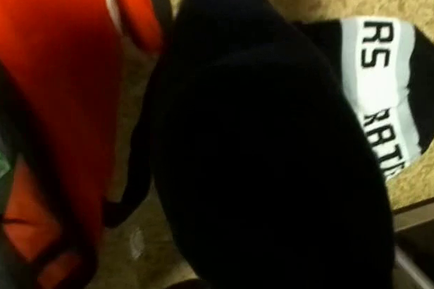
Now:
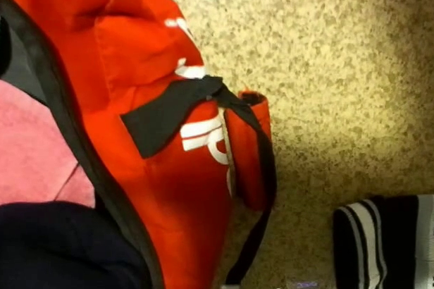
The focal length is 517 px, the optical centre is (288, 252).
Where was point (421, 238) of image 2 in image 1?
[348, 71]
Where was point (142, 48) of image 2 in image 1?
out of view
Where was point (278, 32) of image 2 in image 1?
out of view
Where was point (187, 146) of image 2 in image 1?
out of view
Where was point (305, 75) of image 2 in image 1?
out of view
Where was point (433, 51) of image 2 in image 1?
out of view
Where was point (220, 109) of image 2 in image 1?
out of view
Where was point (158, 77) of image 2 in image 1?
out of view
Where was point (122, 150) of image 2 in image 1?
out of view
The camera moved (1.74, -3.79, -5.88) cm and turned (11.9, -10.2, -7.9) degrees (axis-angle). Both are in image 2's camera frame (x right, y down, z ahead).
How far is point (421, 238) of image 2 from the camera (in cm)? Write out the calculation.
Same point in image 1: (348, 71)
Lens distortion: small
Corrected for the turn = (348, 71) rotated by (-11.9, 10.2, 7.9) degrees = (456, 196)
Parallax in y = 196 - 238 = -42 px
Pixels from centre = 196 - 252 = -56 px
Depth = (focal length * move down - pixels from centre * move ahead) / parallax = (517 * (-3.79) - (-56) * (-5.88)) / (-42) = (-1959.43 - 329.28) / (-42) = -2288.71 / (-42) = 54.5 cm
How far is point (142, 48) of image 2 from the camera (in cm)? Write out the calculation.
Same point in image 1: out of view, so can't triangulate
Depth ≈ 34.6 cm
